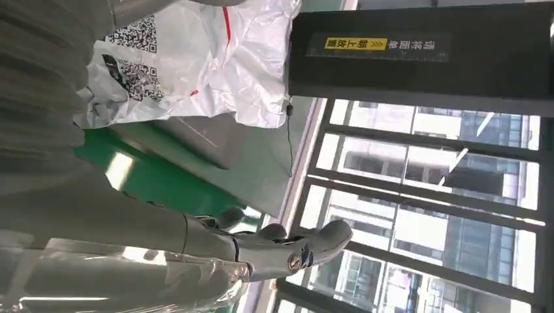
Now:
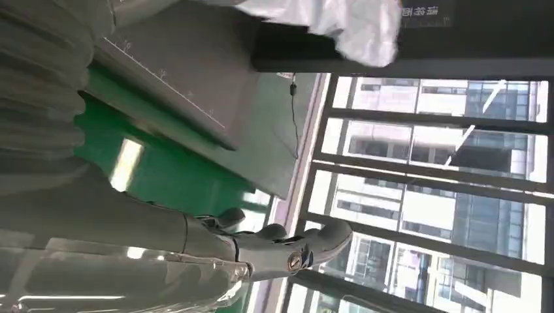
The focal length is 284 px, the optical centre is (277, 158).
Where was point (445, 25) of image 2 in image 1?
[441, 60]
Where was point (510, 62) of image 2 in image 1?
[501, 102]
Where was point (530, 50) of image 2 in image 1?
[519, 92]
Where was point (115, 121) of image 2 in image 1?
[109, 139]
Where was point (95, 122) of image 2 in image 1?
[87, 140]
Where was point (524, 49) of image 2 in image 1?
[514, 91]
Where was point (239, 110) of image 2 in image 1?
[234, 130]
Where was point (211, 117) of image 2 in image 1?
[205, 137]
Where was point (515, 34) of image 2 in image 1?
[506, 75]
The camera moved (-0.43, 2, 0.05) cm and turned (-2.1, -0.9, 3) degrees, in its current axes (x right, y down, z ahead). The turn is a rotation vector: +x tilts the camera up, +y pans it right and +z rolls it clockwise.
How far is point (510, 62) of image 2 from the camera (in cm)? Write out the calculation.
In image 1: (501, 102)
Lens distortion: small
Without the rotation = (501, 102) rotated by (2.1, 0.9, -3) degrees = (507, 78)
Disparity in y = 78 − 62 = 16 px
Pixels from centre = 78 − 158 = -80 px
Depth = (focal length × move down − pixels from centre × move ahead) ÷ disparity = (284 × 2 − (-80) × 0.05) ÷ 16 = (568 − (-4)) ÷ 16 = 572 ÷ 16 = 35.8 cm
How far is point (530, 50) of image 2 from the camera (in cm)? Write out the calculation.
In image 1: (519, 92)
Lens distortion: small
Without the rotation = (519, 92) rotated by (2.1, 0.9, -3) degrees = (525, 67)
Disparity in y = 67 − 50 = 17 px
Pixels from centre = 67 − 158 = -91 px
Depth = (focal length × move down − pixels from centre × move ahead) ÷ disparity = (284 × 2 − (-91) × 0.05) ÷ 17 = (568 − (-4.55)) ÷ 17 = 572.55 ÷ 17 = 33.7 cm
